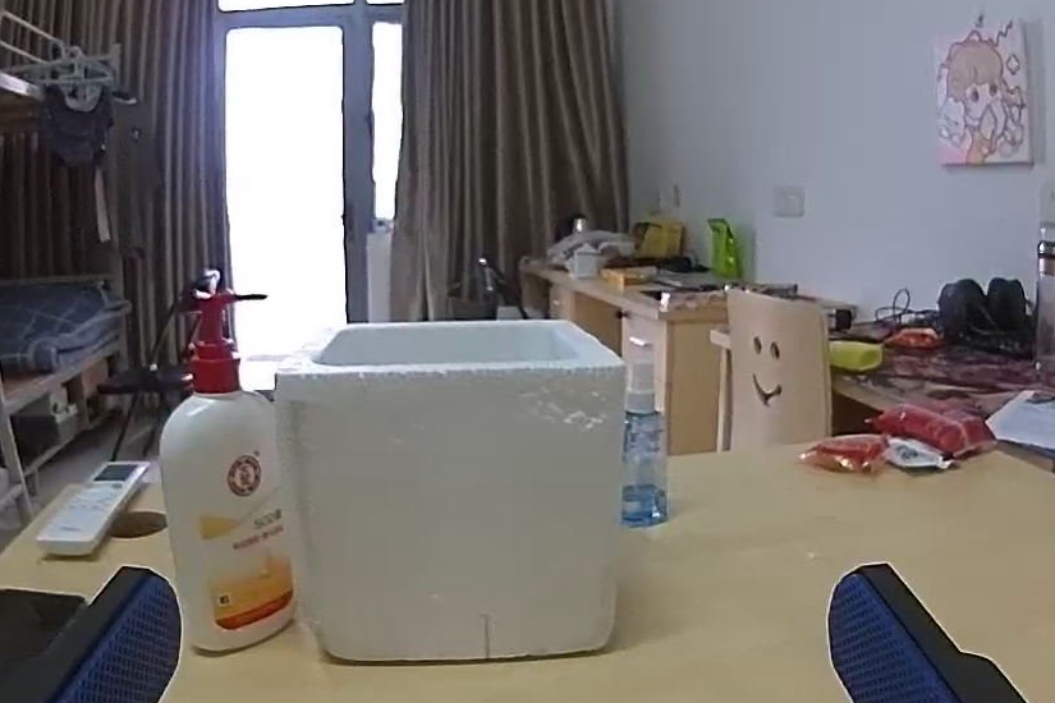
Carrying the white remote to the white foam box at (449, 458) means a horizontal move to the right in the frame.
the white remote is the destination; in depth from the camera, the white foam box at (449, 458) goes farther
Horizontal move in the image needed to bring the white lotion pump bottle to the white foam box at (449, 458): right.
